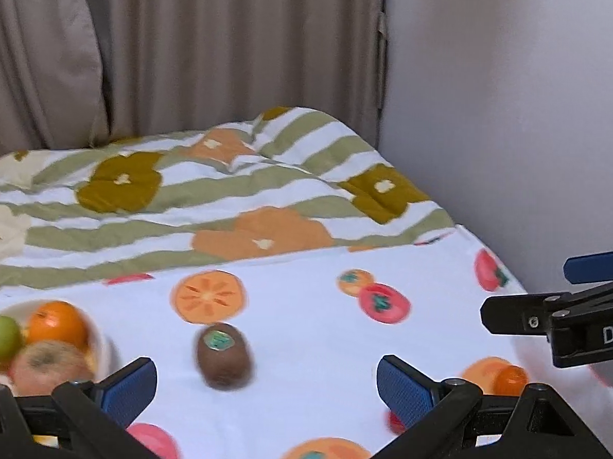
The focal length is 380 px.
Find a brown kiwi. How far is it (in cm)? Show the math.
Pixel: (224, 356)
Opposite edges: (197, 367), (249, 347)
Size in pixels = sqrt((249 - 197)^2 + (367 - 347)^2) = 56 px
Physical size ≈ 5.0 cm
Distance = focal length * physical size / size in pixels = 380 * 5.0 / 56 = 33.9 cm
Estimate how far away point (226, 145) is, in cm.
116.7
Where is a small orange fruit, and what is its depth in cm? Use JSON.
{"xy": [511, 379], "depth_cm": 30.0}
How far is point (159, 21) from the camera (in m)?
1.06
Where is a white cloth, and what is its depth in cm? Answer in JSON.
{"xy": [314, 330], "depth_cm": 39.2}
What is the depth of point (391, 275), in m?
0.46
